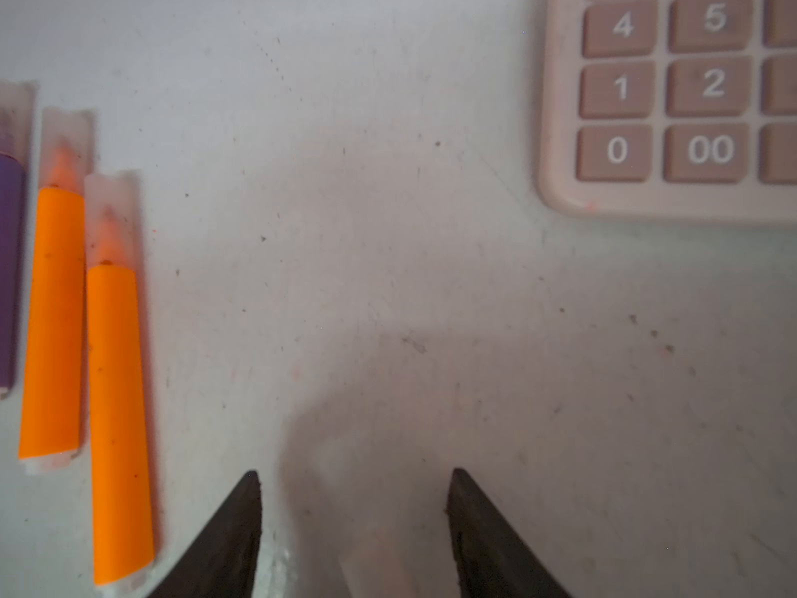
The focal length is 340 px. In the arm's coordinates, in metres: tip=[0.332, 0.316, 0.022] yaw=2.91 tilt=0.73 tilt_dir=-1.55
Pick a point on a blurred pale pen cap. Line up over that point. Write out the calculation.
Blurred pale pen cap: pixel (371, 564)
Where the gripper would land: (351, 479)
Gap right in the image: about 0.005 m
Gap up in the image: about -0.021 m
Image right, in the arm's axes = (cos(yaw), sin(yaw)) = (cos(2.91), sin(2.91)) = (-0.973, 0.230)
Image up, in the arm's axes = (-sin(yaw), cos(yaw)) = (-0.230, -0.973)
Move = gap right * image right + gap up * image up = 0.005 * (-0.973, 0.230) + (-0.021) * (-0.230, -0.973) = (0.000, 0.022) m
Goal = tip + move = (0.332, 0.316) + (0.000, 0.022) = (0.332, 0.338) m
Distance to move = sqrt(0.000^2 + 0.022^2) = 0.022 m
Already lined up (within 0.02 m)? 0.022 >= 0.02, so no
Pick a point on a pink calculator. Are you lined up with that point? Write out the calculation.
Pink calculator: pixel (698, 102)
Where the gripper would land: (351, 479)
Gap right in the image: about 0.098 m
Gap up in the image: about 0.095 m
Image right, in the arm's axes = (cos(yaw), sin(yaw)) = (cos(2.91), sin(2.91)) = (-0.973, 0.230)
Image up, in the arm's axes = (-sin(yaw), cos(yaw)) = (-0.230, -0.973)
Move = gap right * image right + gap up * image up = 0.098 * (-0.973, 0.230) + 0.095 * (-0.230, -0.973) = (-0.117, -0.070) m
Goal = tip + move = (0.332, 0.316) + (-0.117, -0.070) = (0.215, 0.246) m
Distance to move = sqrt((-0.117)^2 + (-0.070)^2) = 0.136 m
Lined up (within 0.02 m)? 0.136 >= 0.02, so no
